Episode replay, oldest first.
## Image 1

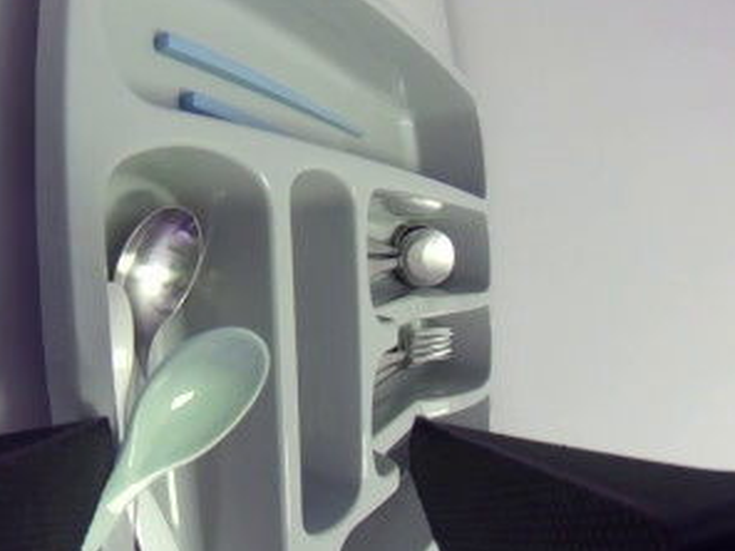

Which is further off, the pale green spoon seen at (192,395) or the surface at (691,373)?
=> the surface at (691,373)
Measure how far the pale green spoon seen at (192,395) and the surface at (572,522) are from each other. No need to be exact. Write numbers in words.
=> nine centimetres
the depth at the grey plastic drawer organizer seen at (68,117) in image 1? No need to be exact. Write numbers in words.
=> ten centimetres
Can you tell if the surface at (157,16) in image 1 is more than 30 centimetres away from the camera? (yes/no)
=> no
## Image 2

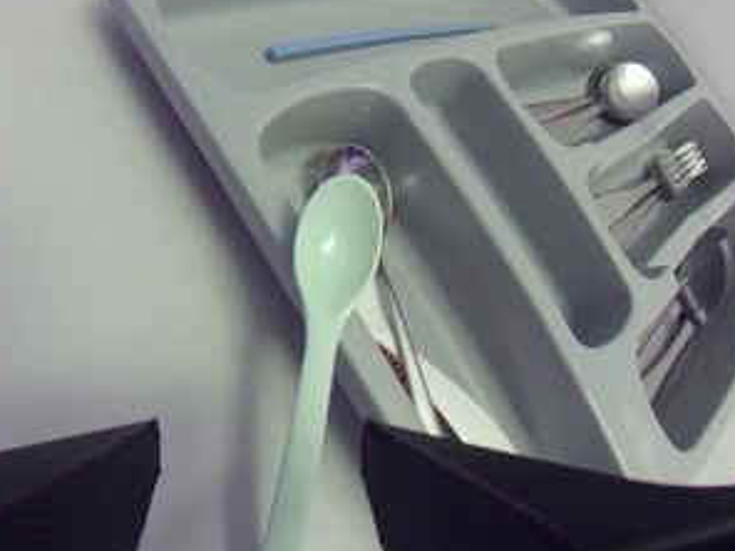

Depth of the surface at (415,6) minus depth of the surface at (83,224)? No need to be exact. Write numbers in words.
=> thirteen centimetres
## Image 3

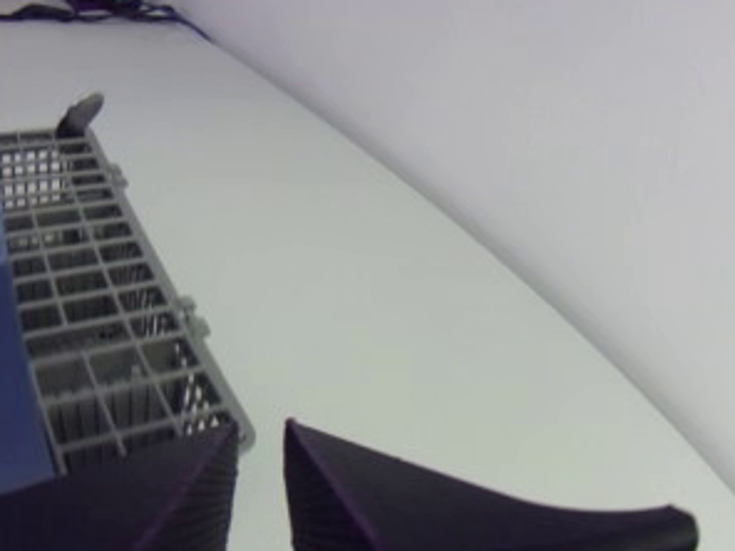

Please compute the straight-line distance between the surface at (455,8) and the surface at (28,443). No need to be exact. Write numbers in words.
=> fifty-two centimetres
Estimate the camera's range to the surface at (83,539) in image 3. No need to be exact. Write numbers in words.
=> four centimetres
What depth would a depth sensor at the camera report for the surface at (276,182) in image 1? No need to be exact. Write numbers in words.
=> sixteen centimetres
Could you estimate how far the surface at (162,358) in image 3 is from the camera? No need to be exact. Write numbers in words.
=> nineteen centimetres
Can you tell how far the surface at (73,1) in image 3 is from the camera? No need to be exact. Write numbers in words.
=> seventy-seven centimetres
